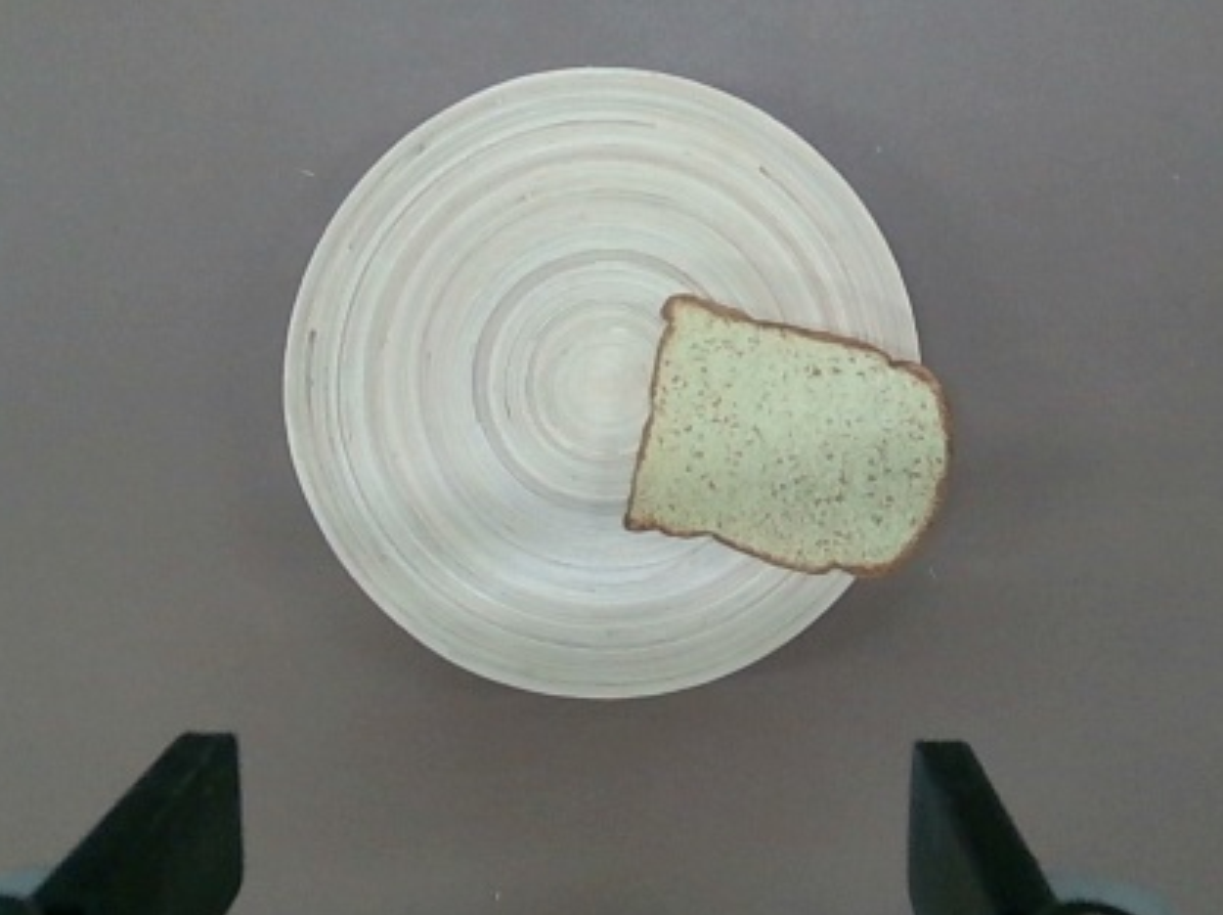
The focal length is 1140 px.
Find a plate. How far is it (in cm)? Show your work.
Location: (476, 321)
Endpoints: (501, 682), (680, 81)
Apparent span = √((680 - 501)² + (682 - 81)²) = 627 px
Real span ≈ 30.0 cm
Depth = focal length · real span / apparent span = 1140 · 30.0 / 627 = 54.5 cm
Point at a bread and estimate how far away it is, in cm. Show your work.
Location: (796, 444)
Endpoints: (653, 410), (947, 482)
Apparent span = √((947 - 653)² + (482 - 410)²) = 303 px
Real span ≈ 13.9 cm
Depth = focal length · real span / apparent span = 1140 · 13.9 / 303 = 52.3 cm
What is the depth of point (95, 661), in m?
0.587
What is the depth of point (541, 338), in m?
0.561
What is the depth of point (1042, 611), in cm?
57.5
